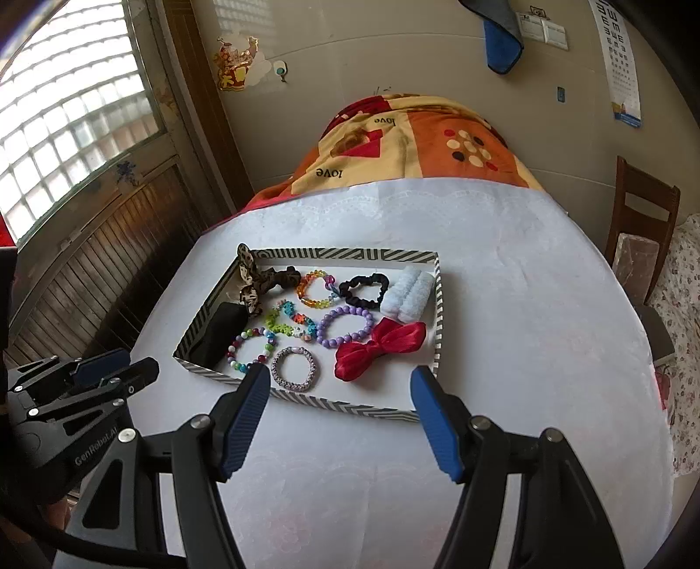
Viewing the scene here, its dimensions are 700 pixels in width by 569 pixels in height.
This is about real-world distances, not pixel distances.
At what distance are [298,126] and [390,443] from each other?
2.635 feet

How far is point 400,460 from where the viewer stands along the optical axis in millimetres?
219

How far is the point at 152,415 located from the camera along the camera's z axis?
0.290m

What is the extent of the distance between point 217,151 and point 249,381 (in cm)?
82.8

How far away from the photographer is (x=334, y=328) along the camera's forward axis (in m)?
0.343

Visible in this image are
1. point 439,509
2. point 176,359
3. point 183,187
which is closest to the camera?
point 439,509

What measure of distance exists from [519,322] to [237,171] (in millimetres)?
878

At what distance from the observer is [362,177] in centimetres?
47.6

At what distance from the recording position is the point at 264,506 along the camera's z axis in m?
0.203

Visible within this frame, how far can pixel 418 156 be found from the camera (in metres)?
0.479

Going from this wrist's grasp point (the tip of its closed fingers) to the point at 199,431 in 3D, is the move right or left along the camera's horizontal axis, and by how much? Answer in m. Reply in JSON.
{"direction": "left", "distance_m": 0.045}

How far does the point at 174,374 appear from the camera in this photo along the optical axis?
334 mm

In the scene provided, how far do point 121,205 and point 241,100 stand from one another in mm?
478

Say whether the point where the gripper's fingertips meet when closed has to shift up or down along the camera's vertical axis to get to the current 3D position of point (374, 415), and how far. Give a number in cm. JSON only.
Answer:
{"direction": "down", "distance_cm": 8.0}

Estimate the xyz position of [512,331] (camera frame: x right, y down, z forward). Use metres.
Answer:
(0.219, 0.042, 0.283)

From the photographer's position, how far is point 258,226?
0.495m

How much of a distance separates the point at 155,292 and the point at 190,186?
0.320m

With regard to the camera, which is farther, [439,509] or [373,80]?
[373,80]

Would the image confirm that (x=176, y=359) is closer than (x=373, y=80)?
Yes

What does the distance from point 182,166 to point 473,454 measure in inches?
32.33

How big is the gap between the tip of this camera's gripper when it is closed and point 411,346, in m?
0.150

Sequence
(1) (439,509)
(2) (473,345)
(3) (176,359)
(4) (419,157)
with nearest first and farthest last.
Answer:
(1) (439,509)
(2) (473,345)
(3) (176,359)
(4) (419,157)

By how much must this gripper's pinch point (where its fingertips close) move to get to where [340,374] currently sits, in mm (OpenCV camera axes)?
(1, 39, 134)

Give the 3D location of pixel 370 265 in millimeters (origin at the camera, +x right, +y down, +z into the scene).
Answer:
(49, -50, 402)

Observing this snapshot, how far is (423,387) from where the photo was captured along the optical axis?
0.102m

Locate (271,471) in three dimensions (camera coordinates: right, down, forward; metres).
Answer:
(-0.068, 0.178, 0.229)
